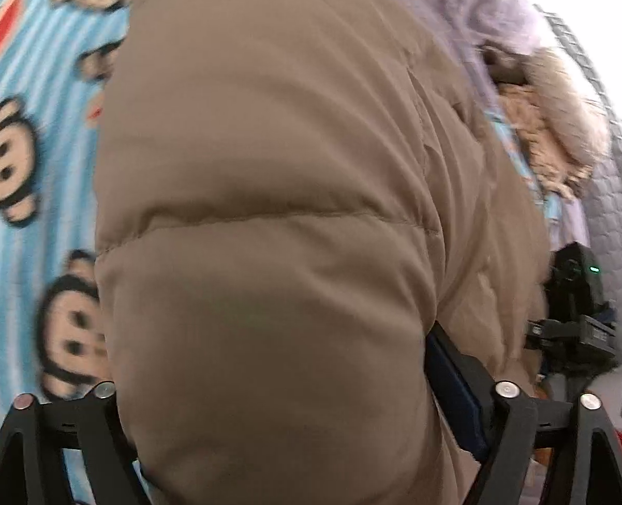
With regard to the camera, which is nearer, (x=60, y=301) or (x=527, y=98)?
(x=60, y=301)

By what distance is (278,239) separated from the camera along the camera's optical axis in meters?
0.060

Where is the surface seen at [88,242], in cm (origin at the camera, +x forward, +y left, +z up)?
(14.1, 11.9, 0.4)

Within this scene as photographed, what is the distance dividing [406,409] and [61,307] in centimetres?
16.1

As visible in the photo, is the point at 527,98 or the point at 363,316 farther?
the point at 527,98

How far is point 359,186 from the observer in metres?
0.064

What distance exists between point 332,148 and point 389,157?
0.015 meters

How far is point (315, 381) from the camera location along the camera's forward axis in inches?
2.31

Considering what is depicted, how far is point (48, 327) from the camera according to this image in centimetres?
11.8

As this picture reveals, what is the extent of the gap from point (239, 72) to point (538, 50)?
3.543ft

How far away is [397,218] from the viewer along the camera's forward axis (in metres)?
0.070

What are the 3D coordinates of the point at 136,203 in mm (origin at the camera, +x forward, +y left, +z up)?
(63, 39, 11)

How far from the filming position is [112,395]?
69 millimetres

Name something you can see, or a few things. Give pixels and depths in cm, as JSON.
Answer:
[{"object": "tan puffer jacket", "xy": [283, 215], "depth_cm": 6.1}]

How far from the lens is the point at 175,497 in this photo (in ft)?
0.183

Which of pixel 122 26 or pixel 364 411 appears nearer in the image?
pixel 364 411

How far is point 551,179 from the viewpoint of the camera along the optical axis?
65.0 centimetres

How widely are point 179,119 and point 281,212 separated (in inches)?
1.21
